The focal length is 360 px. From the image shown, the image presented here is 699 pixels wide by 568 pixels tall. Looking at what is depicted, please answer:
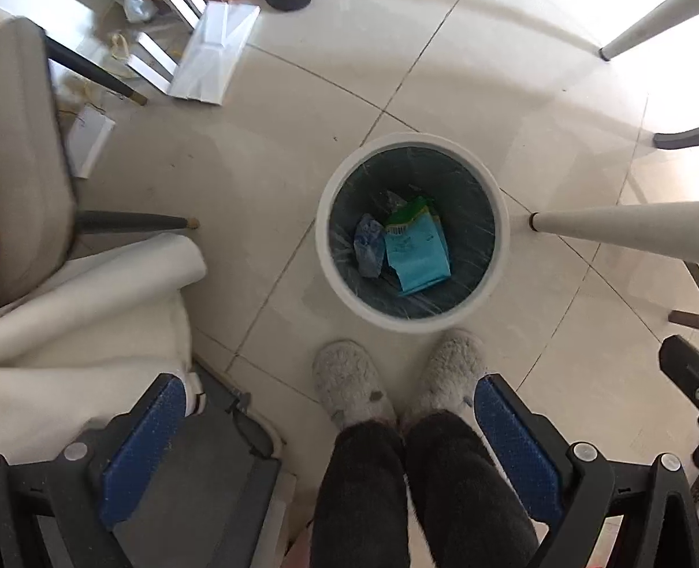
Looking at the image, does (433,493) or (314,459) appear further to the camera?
(314,459)

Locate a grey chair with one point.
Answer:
[18,158]

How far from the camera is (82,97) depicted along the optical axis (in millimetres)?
603

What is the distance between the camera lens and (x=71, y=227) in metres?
0.292

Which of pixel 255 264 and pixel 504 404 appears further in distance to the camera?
pixel 255 264

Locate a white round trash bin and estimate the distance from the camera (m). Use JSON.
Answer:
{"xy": [324, 251], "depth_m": 0.429}

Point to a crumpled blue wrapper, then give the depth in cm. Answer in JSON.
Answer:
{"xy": [368, 244], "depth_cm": 56.8}

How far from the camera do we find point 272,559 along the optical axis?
0.440 m

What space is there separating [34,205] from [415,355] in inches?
27.49

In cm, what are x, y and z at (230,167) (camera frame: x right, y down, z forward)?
(-24.0, -23.7, 66.8)

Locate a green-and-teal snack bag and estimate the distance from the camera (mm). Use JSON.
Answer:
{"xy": [416, 251], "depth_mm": 556}

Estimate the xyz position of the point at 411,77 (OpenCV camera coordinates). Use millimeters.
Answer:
(135, -431, 649)

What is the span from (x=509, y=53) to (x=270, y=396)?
0.956 meters

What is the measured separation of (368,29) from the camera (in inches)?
24.89

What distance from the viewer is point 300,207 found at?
2.235 feet

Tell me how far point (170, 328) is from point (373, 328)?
39.1 cm

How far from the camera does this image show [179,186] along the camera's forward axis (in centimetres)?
67.0

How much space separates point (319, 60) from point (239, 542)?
2.934 ft

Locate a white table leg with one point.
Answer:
(642, 227)

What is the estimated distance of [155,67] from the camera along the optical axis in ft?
1.830

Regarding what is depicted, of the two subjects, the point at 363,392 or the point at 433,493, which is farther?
the point at 363,392

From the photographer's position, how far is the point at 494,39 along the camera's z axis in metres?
0.635
